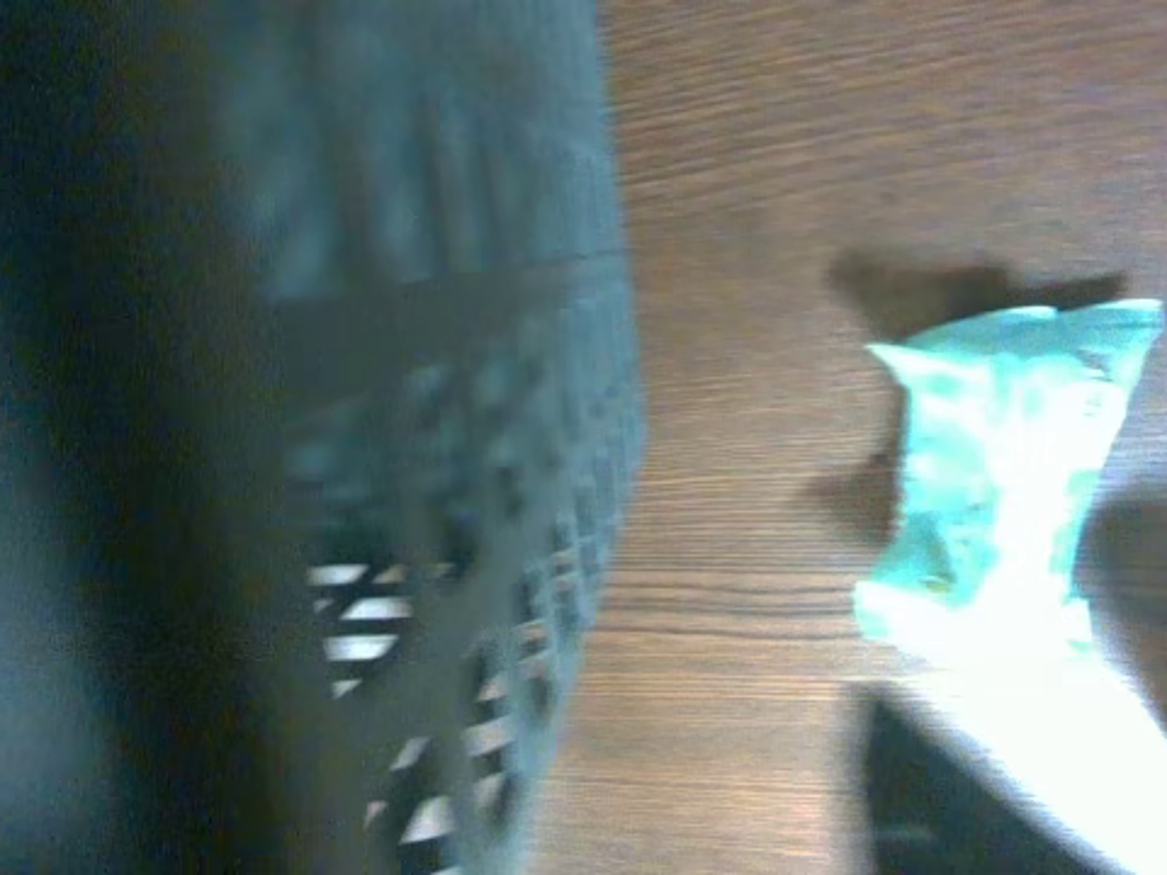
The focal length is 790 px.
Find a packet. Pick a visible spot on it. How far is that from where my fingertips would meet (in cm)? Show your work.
Where the fingertips would meet: pixel (586, 724), depth ≈ 9.5 cm
Packet: pixel (1019, 375), depth ≈ 23.1 cm
Forward = object depth - fingertip depth = 23.1 - 9.5 = 13.6 cm
Right of the fingertips ≈ 12.7 cm
Down from the fingertips ≈ -5.2 cm
Total distance = sqrt(forward^2 + right^2 + down^2) = sqrt(13.6^2 + 12.7^2 + (-5.2)^2) = 19.3 cm
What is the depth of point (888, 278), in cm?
27.0
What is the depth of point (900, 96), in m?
0.255
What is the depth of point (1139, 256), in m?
0.249
